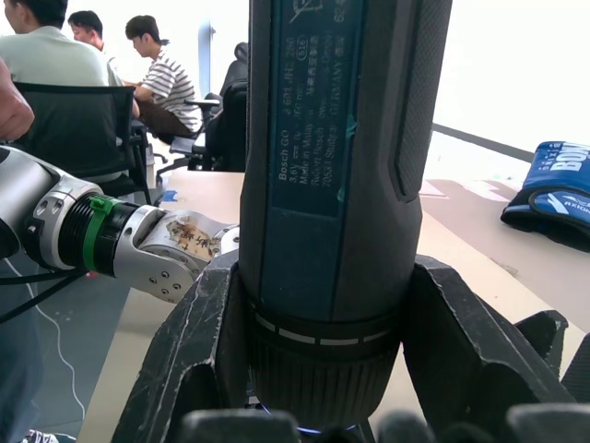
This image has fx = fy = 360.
farther from camera: the spot at pixel (501, 276) or the spot at pixel (189, 235)?
=> The spot at pixel (501, 276)
How far away from the viewer does the spot at pixel (112, 415) sit, in cm?
=> 19.9cm
hey which is further back, the spot at pixel (395, 256) or the spot at pixel (514, 288)
=> The spot at pixel (514, 288)
How far away does the spot at pixel (308, 173) sit from the point where this was shot, in cm?
=> 6.4cm
